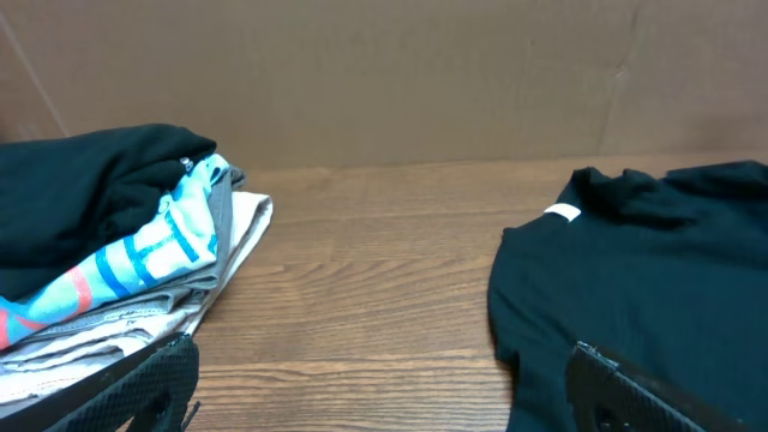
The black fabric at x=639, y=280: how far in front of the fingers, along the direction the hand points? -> About 22.7 cm.
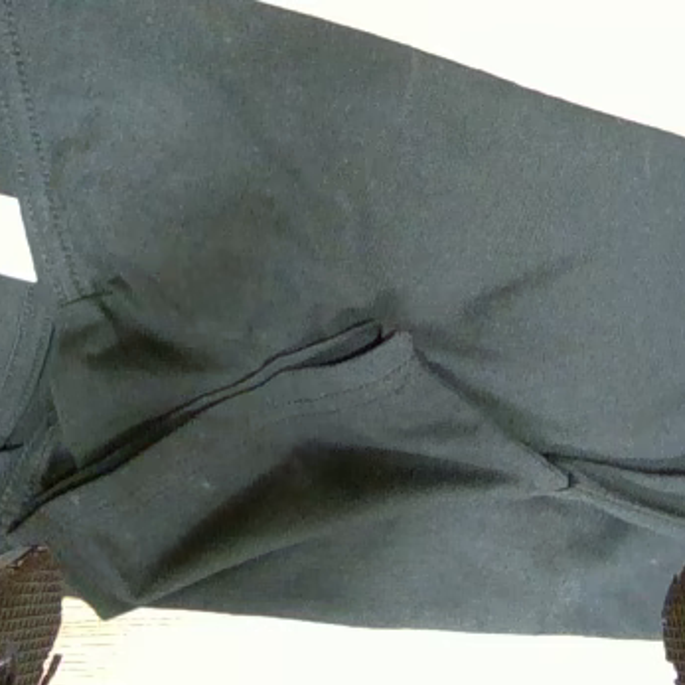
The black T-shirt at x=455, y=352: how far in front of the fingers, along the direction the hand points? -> About 15.1 cm.
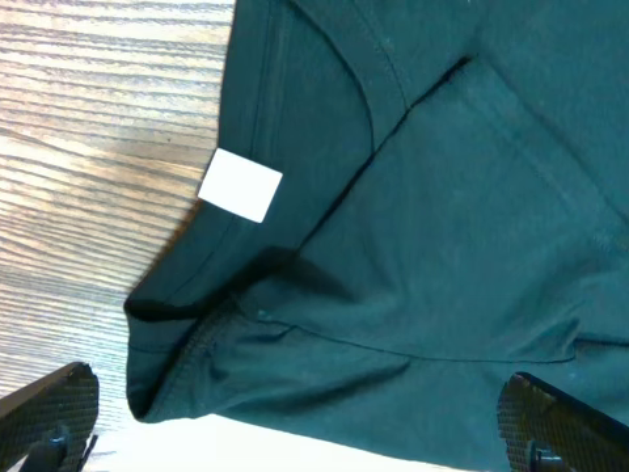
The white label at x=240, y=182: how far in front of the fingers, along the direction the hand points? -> About 13.5 cm.
